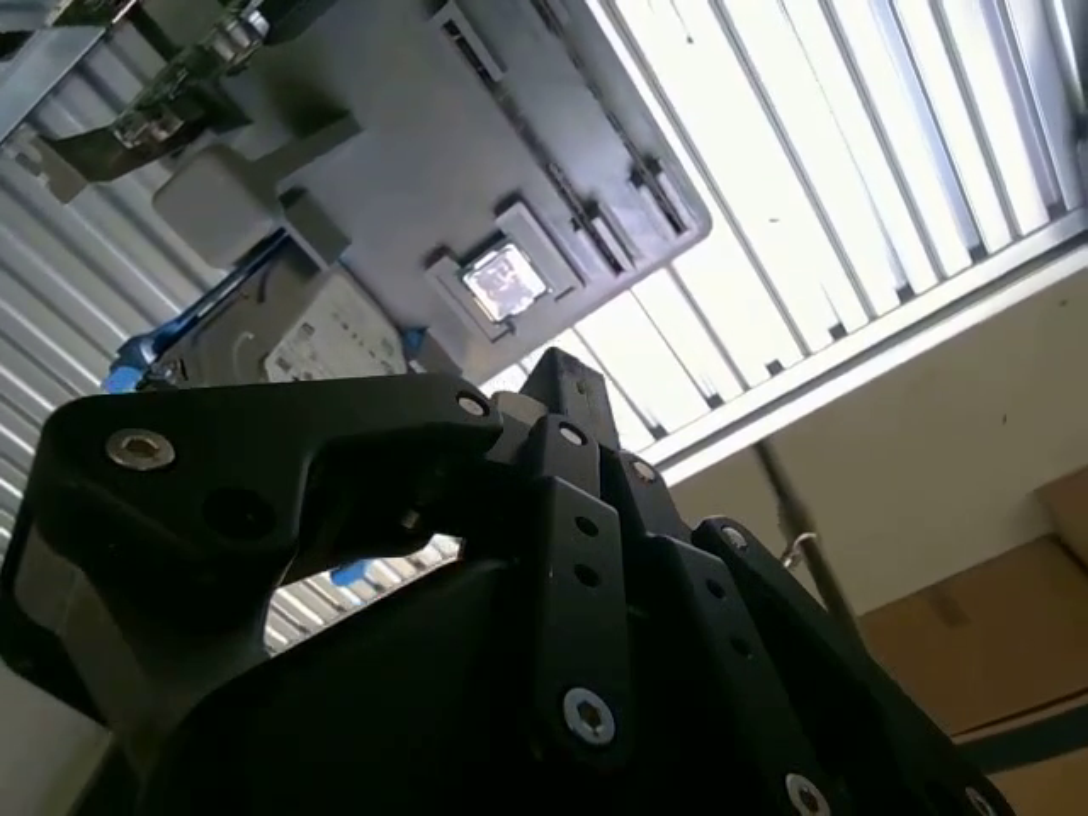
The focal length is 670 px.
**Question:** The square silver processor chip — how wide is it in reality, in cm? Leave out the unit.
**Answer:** 3

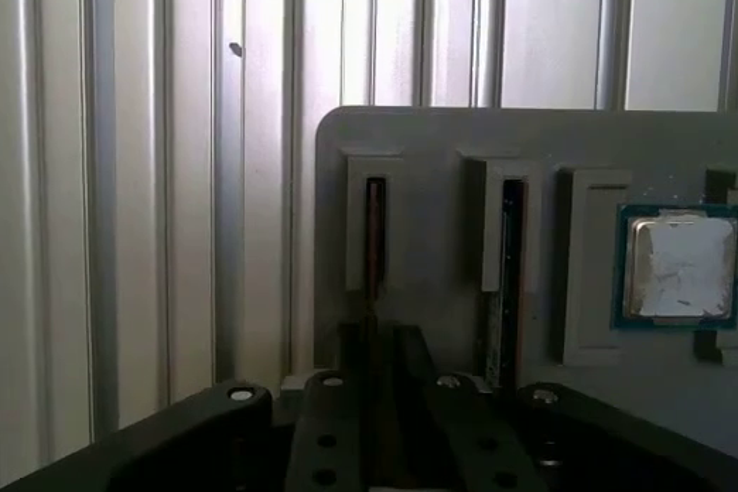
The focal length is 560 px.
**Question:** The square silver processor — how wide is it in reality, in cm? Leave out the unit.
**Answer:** 3

